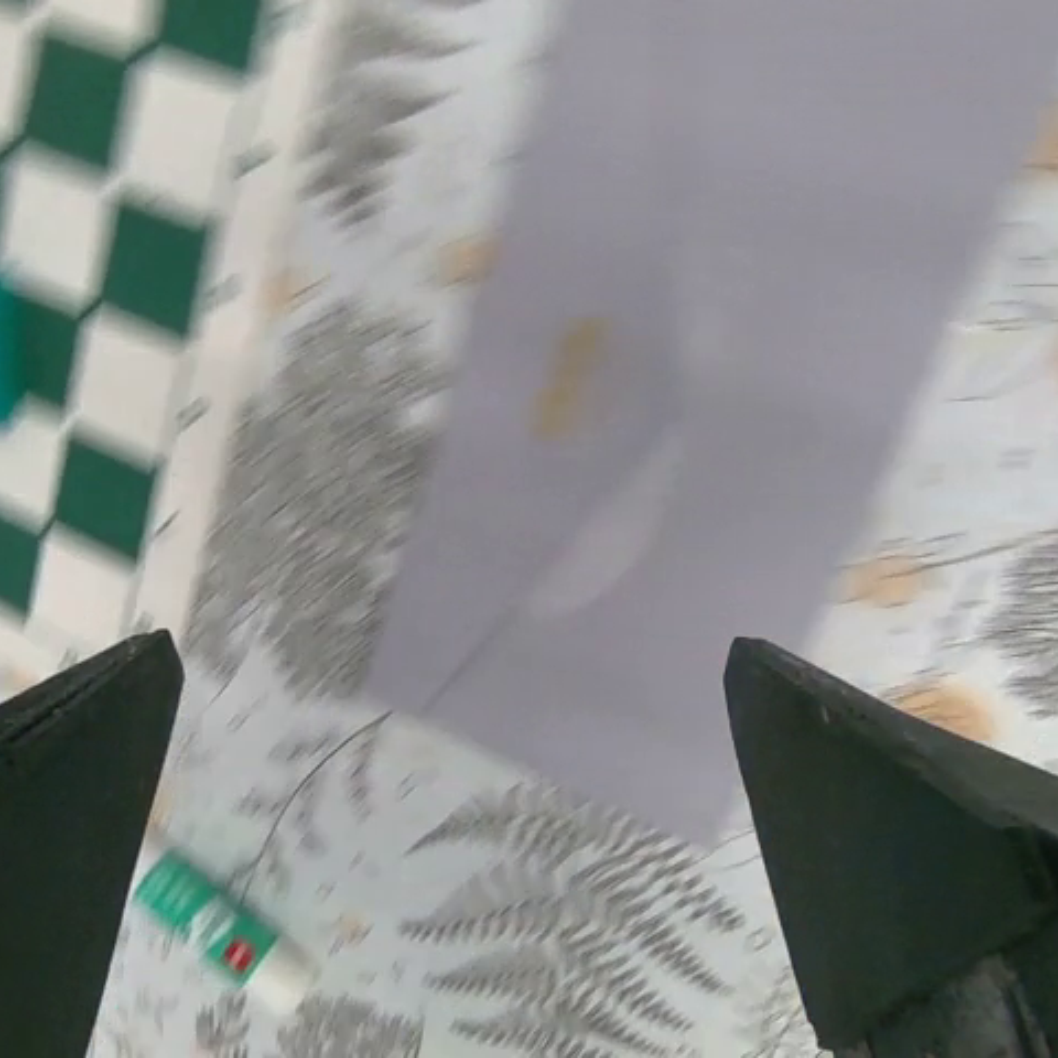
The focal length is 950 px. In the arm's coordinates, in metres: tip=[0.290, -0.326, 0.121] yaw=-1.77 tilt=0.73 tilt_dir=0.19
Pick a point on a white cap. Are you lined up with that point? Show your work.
White cap: at (281, 981)
Spot straight below the gripper: (584, 529)
Offset right in the image ≈ -0.096 m
Offset up in the image ≈ -0.158 m
Image right, in the arm's axes = (cos(yaw), sin(yaw)) = (cos(-1.77), sin(-1.77)) = (-0.198, -0.980)
Image up, in the arm's axes = (-sin(yaw), cos(yaw)) = (0.980, -0.198)
Move = offset right * image right + offset up * image up = -0.096 * (-0.198, -0.980) + (-0.158) * (0.980, -0.198) = (-0.136, 0.125) m
New position = tip + move = (0.290, -0.326) + (-0.136, 0.125) = (0.154, -0.201) m
Length of the move = sqrt((-0.136)^2 + 0.125^2) = 0.185 m
Lined up (within 0.02 m)? 0.185 >= 0.02, so no
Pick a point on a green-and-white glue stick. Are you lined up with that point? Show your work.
Green-and-white glue stick: at (177, 893)
Spot straight below the gripper: (584, 529)
Offset right in the image ≈ -0.128 m
Offset up in the image ≈ -0.128 m
Image right, in the arm's axes = (cos(yaw), sin(yaw)) = (cos(-1.77), sin(-1.77)) = (-0.198, -0.980)
Image up, in the arm's axes = (-sin(yaw), cos(yaw)) = (0.980, -0.198)
Move = offset right * image right + offset up * image up = -0.128 * (-0.198, -0.980) + (-0.128) * (0.980, -0.198) = (-0.100, 0.151) m
New position = tip + move = (0.290, -0.326) + (-0.100, 0.151) = (0.190, -0.175) m
Length of the move = sqrt((-0.100)^2 + 0.151^2) = 0.181 m
Lined up (within 0.02 m)? 0.181 >= 0.02, so no
